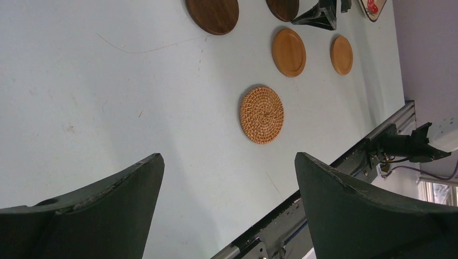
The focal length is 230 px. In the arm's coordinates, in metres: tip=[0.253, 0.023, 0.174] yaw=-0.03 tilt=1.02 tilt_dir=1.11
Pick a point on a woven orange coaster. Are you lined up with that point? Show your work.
Woven orange coaster: at (261, 107)
Where the gripper would land if it went straight down: (152, 147)
Error right in the image ≈ 0.181 m
Error up in the image ≈ 0.061 m
Image right, in the arm's axes = (cos(yaw), sin(yaw)) = (cos(-0.03), sin(-0.03)) = (1.000, -0.030)
Image up, in the arm's axes = (-sin(yaw), cos(yaw)) = (0.030, 1.000)
Move = error right × image right + error up × image up = 0.181 × (1.000, -0.030) + 0.061 × (0.030, 1.000) = (0.183, 0.056) m
New position = tip + move = (0.253, 0.023) + (0.183, 0.056) = (0.436, 0.079) m
Distance to move = √(0.183² + 0.056²) = 0.191 m
Lined up (within 0.02 m)? 0.191 ≥ 0.02, so no
